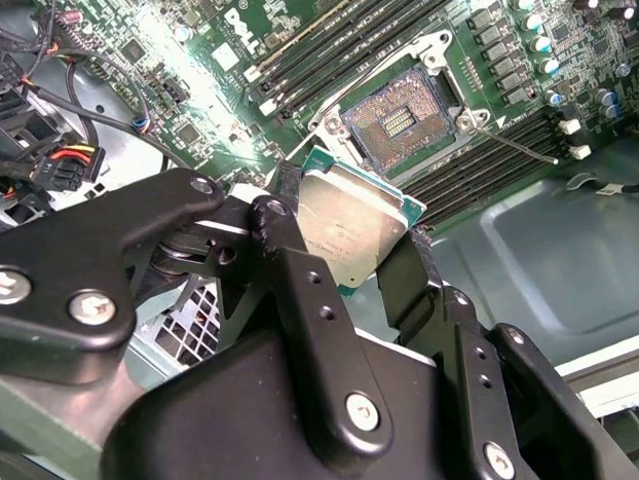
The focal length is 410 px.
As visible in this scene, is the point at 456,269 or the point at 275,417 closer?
the point at 275,417

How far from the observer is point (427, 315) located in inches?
4.59

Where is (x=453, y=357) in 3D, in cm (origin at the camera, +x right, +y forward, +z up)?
(3.0, 9.1, -2.6)

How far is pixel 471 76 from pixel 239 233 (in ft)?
0.679

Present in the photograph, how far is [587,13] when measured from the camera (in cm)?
23.0

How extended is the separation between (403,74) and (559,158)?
0.120m

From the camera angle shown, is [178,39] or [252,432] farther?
[178,39]

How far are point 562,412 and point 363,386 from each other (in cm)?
5.2

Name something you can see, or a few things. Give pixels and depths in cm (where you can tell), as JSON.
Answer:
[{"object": "cpu", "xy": [353, 223], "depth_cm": 14.6}, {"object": "thin lever wire", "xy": [517, 147]}]

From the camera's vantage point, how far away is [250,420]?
62mm

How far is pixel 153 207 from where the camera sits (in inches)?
3.58

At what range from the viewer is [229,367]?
6.9 centimetres

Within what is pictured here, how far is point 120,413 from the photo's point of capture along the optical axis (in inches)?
2.43

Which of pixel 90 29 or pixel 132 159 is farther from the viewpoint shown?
pixel 132 159

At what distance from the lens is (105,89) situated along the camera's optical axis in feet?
0.898

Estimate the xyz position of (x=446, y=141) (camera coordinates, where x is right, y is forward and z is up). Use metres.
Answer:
(0.085, 0.270, 0.066)

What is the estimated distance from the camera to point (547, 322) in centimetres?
20.1

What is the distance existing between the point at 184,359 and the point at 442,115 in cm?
24.3
